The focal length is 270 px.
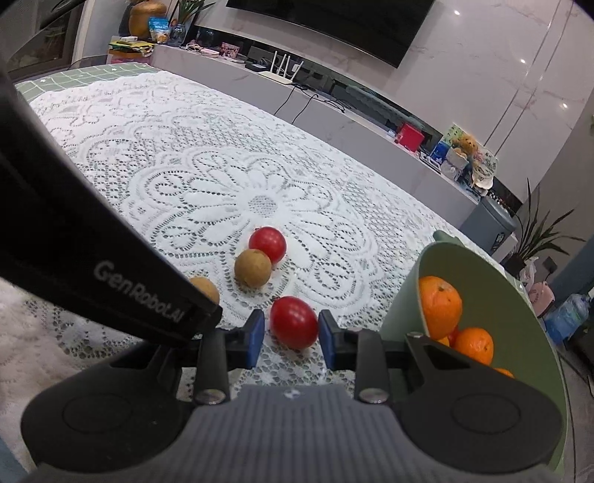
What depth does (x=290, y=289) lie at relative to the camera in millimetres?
212

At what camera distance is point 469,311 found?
219 millimetres

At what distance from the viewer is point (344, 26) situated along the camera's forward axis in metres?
1.210

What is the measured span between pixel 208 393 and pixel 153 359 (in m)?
0.024

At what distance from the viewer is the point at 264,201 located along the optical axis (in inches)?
10.99

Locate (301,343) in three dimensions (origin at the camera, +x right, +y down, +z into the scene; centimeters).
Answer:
(0.5, 5.2, 14.9)

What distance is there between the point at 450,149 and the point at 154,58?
2135 mm

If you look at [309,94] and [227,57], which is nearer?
[309,94]

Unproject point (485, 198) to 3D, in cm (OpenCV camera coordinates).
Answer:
(101.9, -27.1, 119.6)

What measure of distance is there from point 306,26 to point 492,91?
46.96 inches

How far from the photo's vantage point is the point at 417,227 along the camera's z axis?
39.7 cm

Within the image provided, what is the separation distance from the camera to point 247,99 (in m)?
1.501

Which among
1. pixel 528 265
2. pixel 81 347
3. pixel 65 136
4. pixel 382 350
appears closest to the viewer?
pixel 382 350

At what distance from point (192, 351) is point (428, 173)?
157.2 centimetres

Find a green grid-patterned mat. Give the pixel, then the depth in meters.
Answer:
[85, 76], 0.379 meters

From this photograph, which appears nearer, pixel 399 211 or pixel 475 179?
pixel 399 211

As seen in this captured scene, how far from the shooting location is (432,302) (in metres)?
0.152

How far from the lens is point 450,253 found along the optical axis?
0.643 ft
